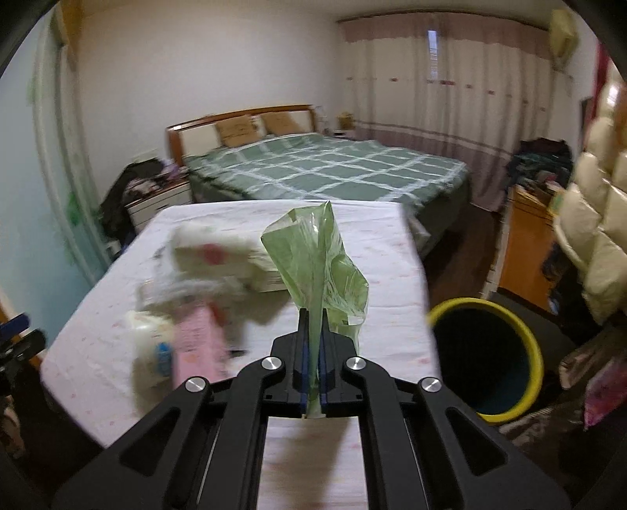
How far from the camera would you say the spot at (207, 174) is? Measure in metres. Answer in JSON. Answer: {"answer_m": 1.68}
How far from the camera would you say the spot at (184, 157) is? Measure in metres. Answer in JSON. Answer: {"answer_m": 1.99}
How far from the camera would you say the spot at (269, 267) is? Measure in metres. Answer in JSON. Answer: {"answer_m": 0.30}
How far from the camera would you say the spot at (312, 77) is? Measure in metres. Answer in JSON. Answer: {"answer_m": 2.63}
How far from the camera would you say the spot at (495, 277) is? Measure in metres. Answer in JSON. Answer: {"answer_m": 0.63}
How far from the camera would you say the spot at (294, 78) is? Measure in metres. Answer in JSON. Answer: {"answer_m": 2.48}
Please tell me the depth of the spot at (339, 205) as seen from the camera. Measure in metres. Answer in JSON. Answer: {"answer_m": 0.52}
